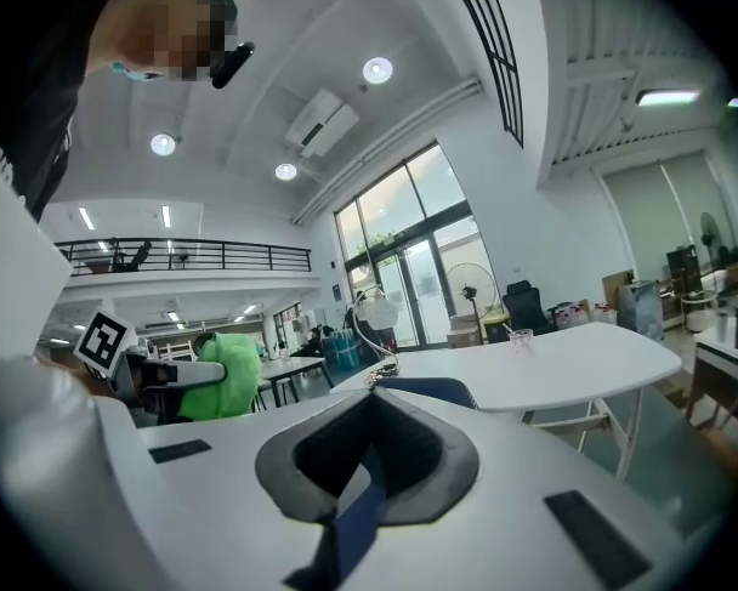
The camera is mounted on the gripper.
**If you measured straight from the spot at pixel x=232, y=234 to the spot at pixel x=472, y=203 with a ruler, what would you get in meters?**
5.54 m

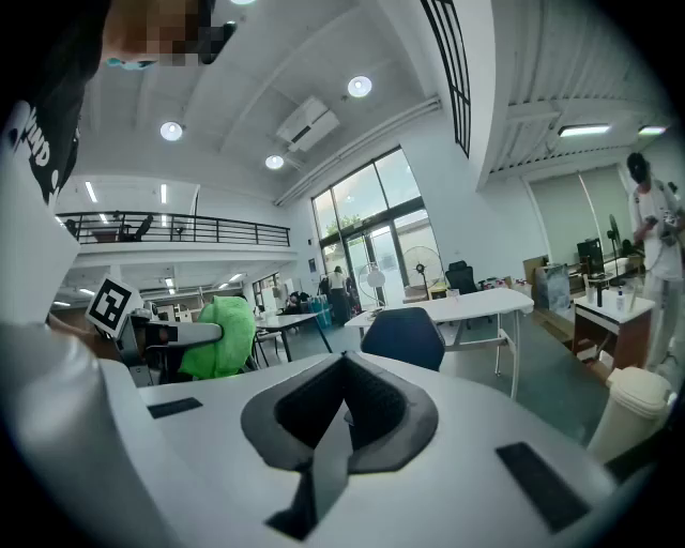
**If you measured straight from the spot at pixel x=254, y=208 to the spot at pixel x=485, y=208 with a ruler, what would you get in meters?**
6.45 m

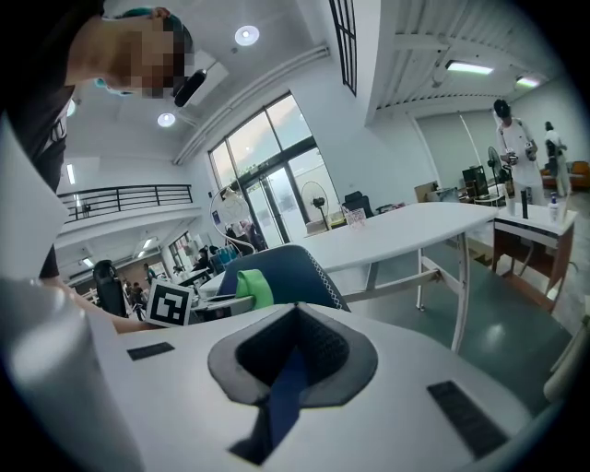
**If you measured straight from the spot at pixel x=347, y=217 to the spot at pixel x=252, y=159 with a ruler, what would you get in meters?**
4.10 m

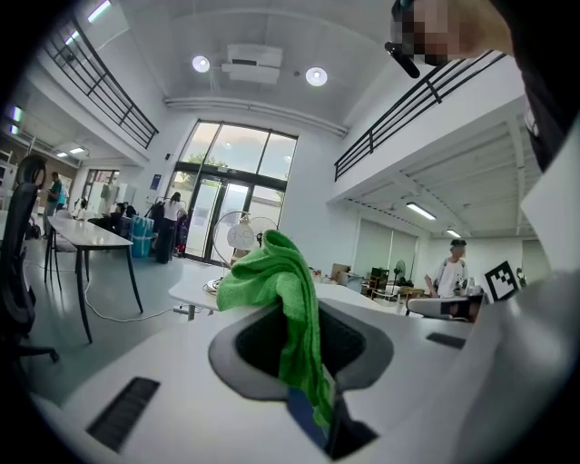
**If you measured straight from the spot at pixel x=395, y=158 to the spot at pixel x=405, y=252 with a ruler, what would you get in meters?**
4.52 m

